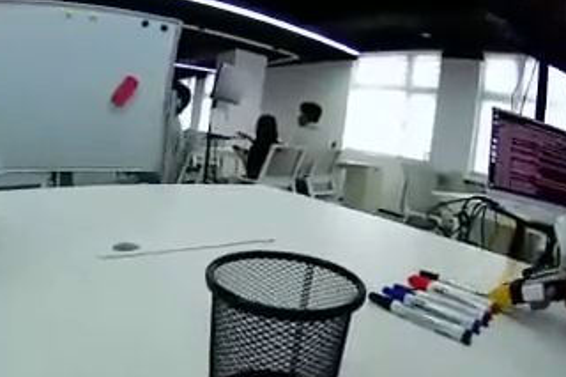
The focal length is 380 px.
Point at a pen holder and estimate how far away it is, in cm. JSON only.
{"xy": [303, 289], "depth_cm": 25.2}
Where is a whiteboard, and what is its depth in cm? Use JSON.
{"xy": [46, 64], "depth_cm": 100.9}
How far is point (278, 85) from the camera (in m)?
5.69
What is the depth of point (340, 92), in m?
5.16
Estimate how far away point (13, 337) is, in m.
0.26
